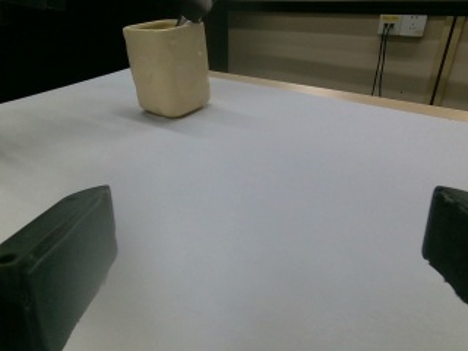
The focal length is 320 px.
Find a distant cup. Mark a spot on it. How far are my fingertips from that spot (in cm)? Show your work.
Where the fingertips would meet: pixel (264, 193), depth: about 11.2 cm
Distant cup: pixel (167, 66), depth: about 37.4 cm
Forward = object depth - fingertip depth = 37.4 - 11.2 = 26.2 cm
Right of the fingertips: about -9.3 cm
Down from the fingertips: about -13.4 cm
Distance = sqrt(forward^2 + right^2 + down^2) = sqrt(26.2^2 + (-9.3)^2 + (-13.4)^2) = 30.9 cm
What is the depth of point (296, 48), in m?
1.543
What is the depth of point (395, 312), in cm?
16.8
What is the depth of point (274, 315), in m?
0.171
